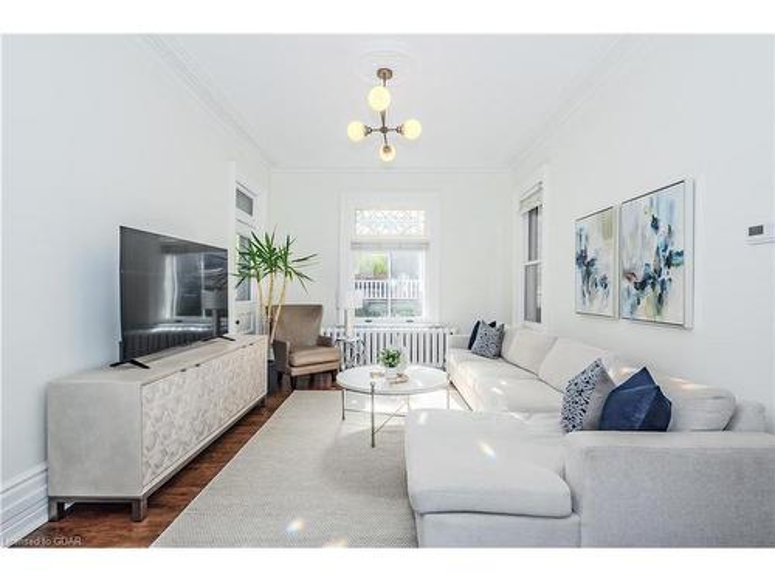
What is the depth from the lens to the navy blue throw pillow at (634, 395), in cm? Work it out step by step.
Edge pixels: (601, 412), (671, 411)
Actual size parallel to the image plane ≈ 30.2 cm
Size in pixels = sqrt((671 - 601)^2 + (412 - 411)^2) = 70 px
Focal length ≈ 430 px
Depth = focal length * actual size / size in pixels = 430 * 30.2 / 70 = 185.5 cm
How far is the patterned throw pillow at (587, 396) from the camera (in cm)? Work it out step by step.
Edge pixels: (600, 359), (570, 432)
Actual size parallel to the image plane ≈ 40.1 cm
Size in pixels = sqrt((600 - 570)^2 + (432 - 359)^2) = 79 px
Depth = focal length * actual size / size in pixels = 430 * 40.1 / 79 = 218.3 cm
